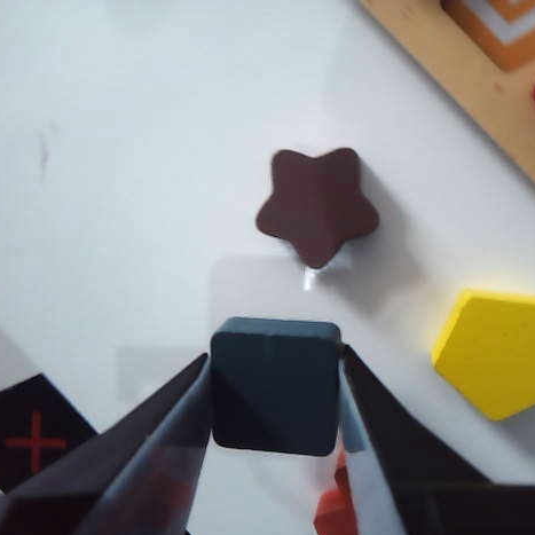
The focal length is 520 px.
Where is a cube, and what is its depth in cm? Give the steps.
Pixel: (276, 384)
Opposite edges: (273, 452), (275, 320)
Apparent size = √((275 − 273)² + (452 − 320)²) = 132 px
Actual size ≈ 2.9 cm
Distance = focal length × actual size / apparent size = 520 × 2.9 / 132 = 11.4 cm
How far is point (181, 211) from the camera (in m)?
0.164
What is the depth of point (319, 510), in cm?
16.6
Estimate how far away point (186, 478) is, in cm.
9.6
